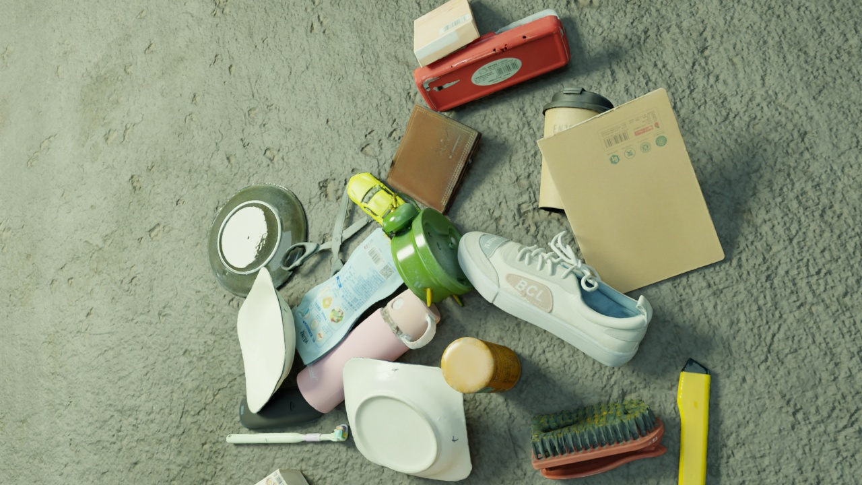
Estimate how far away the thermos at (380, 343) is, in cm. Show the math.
Edge pixels: (302, 396), (434, 305)
Physical size across the view ≈ 20.6 cm
Size in pixels = sqrt((434 - 302)^2 + (396 - 305)^2) = 160 px
Focal length ≈ 620 px
Distance = focal length * physical size / size in pixels = 620 * 20.6 / 160 = 79.8 cm
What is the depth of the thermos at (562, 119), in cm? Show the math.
Edge pixels: (594, 92), (538, 207)
Physical size across the view ≈ 15.6 cm
Size in pixels = sqrt((594 - 538)^2 + (207 - 92)^2) = 128 px
Distance = focal length * physical size / size in pixels = 620 * 15.6 / 128 = 75.6 cm
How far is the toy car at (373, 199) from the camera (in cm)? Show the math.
Edge pixels: (349, 178), (391, 212)
Physical size across the view ≈ 7.4 cm
Size in pixels = sqrt((391 - 349)^2 + (212 - 178)^2) = 54 px
Distance = focal length * physical size / size in pixels = 620 * 7.4 / 54 = 85.0 cm
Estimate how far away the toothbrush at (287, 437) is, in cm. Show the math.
Edge pixels: (226, 436), (348, 433)
Physical size across the view ≈ 16.7 cm
Size in pixels = sqrt((348 - 226)^2 + (436 - 433)^2) = 122 px
Distance = focal length * physical size / size in pixels = 620 * 16.7 / 122 = 84.9 cm
